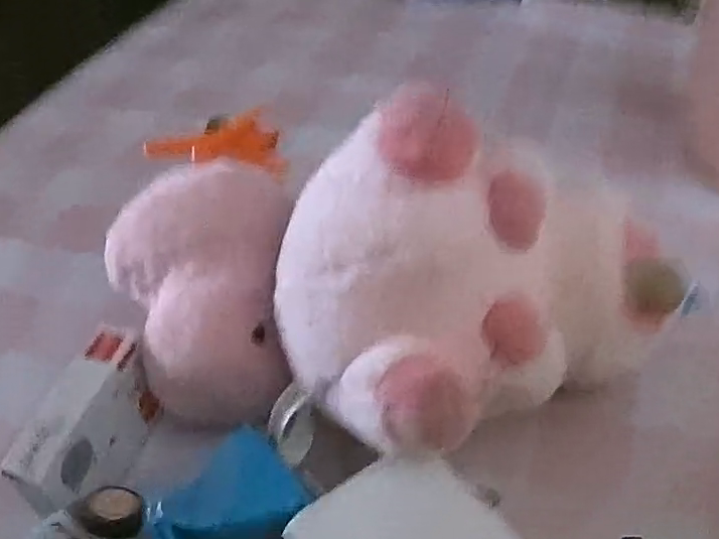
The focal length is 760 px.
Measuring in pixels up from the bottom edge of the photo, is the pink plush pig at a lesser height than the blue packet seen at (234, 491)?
no

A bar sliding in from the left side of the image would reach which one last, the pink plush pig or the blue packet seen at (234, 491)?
the pink plush pig

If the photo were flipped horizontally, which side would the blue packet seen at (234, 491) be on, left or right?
right

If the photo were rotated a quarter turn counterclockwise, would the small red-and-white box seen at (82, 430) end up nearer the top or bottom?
bottom

